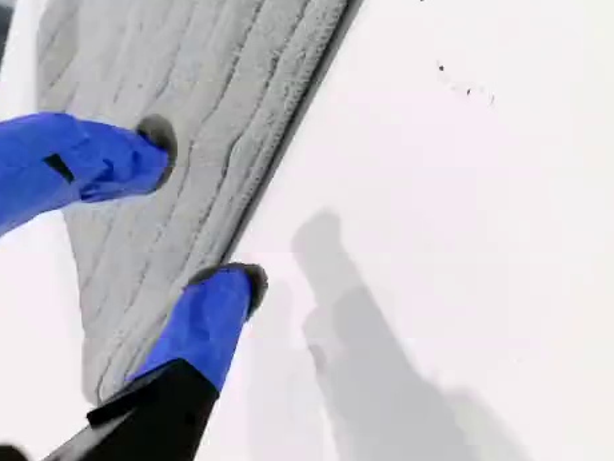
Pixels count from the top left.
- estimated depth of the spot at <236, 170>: 18.0 cm.
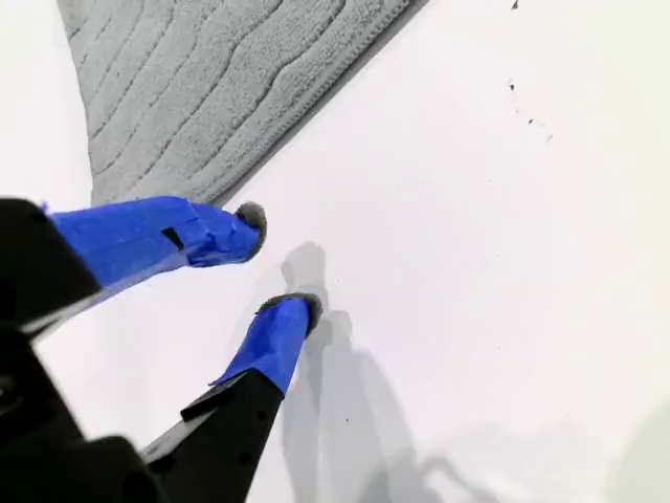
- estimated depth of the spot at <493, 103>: 11.7 cm.
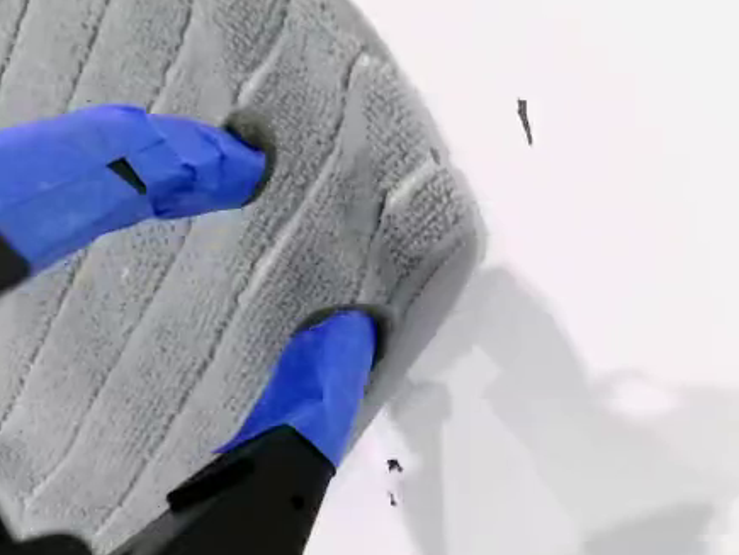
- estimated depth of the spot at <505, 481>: 17.3 cm.
